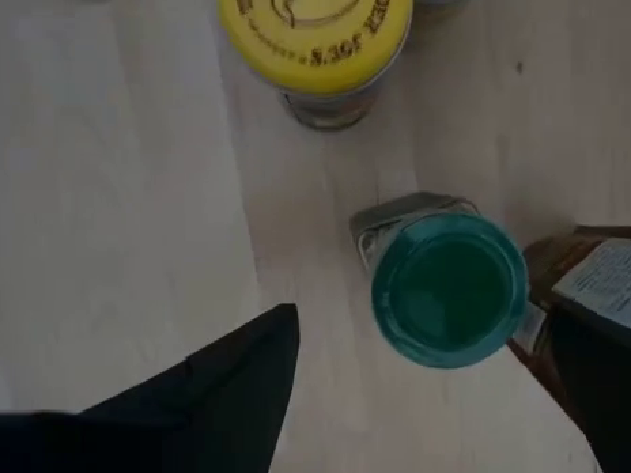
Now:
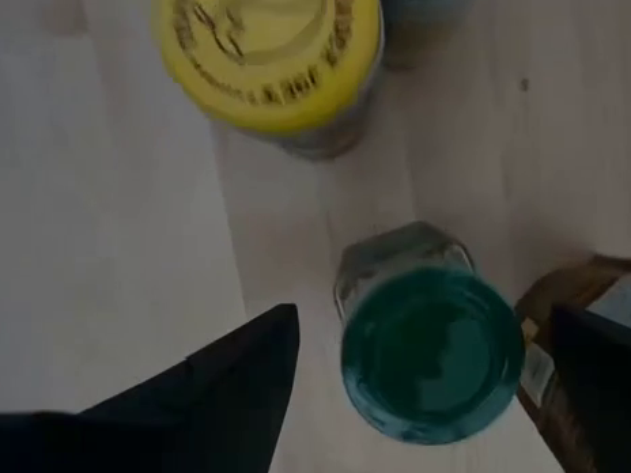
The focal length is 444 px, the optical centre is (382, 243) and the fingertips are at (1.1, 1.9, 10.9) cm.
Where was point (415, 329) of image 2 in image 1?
[438, 265]
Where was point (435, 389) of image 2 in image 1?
[456, 317]
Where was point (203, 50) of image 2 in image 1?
[259, 14]
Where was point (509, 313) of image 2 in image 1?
[516, 253]
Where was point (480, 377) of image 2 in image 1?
[494, 304]
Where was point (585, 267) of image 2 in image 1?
[571, 234]
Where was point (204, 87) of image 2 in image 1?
[259, 46]
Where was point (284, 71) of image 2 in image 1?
[332, 36]
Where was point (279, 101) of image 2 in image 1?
[325, 62]
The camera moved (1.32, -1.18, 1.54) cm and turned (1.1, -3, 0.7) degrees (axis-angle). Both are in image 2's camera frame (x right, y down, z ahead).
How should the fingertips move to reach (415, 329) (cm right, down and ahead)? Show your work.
Match in image 1: (438, 265)
Lens distortion: small
Without the rotation = (438, 265) rotated by (-1.1, 3, -0.7) degrees = (462, 273)
Shift in y = 273 - 329 = -56 px
Pixels from centre = 273 - 243 = 30 px
Depth = (focal length * move down - pixels from centre * move ahead) / shift = (444 * (-1.18) - 30 * 1.54) / (-56) = (-523.92 - 46.2) / (-56) = -570.12 / (-56) = 10.2 cm
Right of the camera = (x - centre x) * depth / focal length = (415 - 382) * 10.2 / 444 = 0.8 cm
Down from the camera = (y - centre y) * depth / focal length = (329 - 243) * 10.2 / 444 = 2.0 cm
From the fingertips = (right, down, depth) - fingertips = (0.8, 2.0, 10.2) - (1.1, 1.9, 10.9) = (-0.3, 0.1, -0.7) cm
Between the fingers? yes
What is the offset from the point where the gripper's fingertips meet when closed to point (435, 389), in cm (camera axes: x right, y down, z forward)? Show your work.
Match in image 1: (456, 317)
Lens distortion: small
Without the rotation = (456, 317) rotated by (-1.1, 3, -0.7) degrees = (481, 326)
Shift in y = 326 - 389 = -63 px
Pixels from centre = 326 - 243 = 83 px
Depth = (focal length * move down - pixels from centre * move ahead) / shift = (444 * (-1.18) - 83 * 1.54) / (-63) = (-523.92 - 127.82) / (-63) = -651.74 / (-63) = 10.3 cm
Right of the camera = (x - centre x) * depth / focal length = (435 - 382) * 10.3 / 444 = 1.2 cm
Down from the camera = (y - centre y) * depth / focal length = (389 - 243) * 10.3 / 444 = 3.4 cm
From the fingertips = (right, down, depth) - fingertips = (1.2, 3.4, 10.3) - (1.1, 1.9, 10.9) = (0.1, 1.5, -0.6) cm
Between the fingers? maybe
